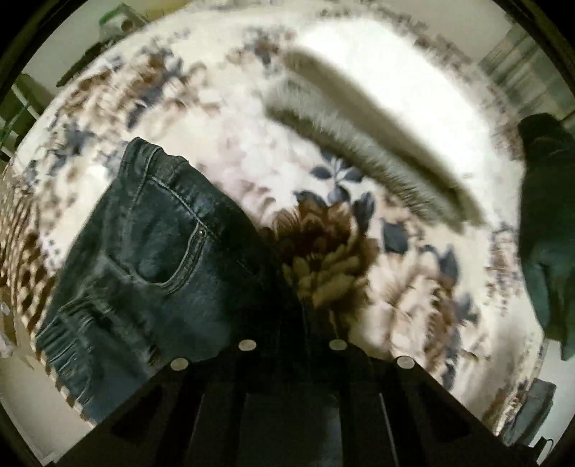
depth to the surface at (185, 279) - 15.2cm.
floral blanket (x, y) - (245, 138)
